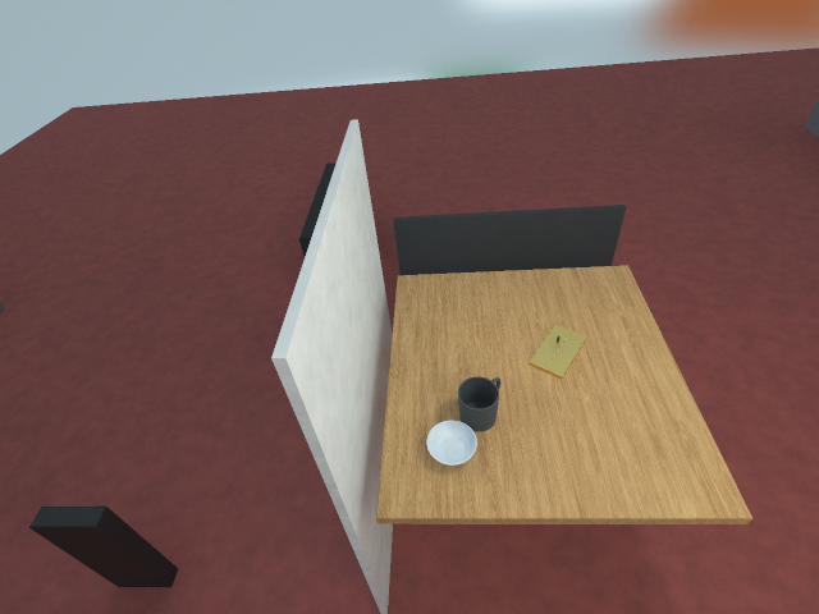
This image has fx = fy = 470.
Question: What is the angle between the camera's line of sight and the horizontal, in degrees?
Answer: About 42 degrees

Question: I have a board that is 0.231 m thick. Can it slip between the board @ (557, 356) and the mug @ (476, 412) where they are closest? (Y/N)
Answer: N

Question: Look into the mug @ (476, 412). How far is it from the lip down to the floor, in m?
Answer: About 0.087 m

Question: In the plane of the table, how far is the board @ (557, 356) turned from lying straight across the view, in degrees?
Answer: About 54 degrees

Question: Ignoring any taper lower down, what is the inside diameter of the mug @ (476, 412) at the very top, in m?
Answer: About 0.088 m

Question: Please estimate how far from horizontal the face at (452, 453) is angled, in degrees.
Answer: About 2 degrees

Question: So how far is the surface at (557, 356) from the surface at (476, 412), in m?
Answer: About 0.331 m

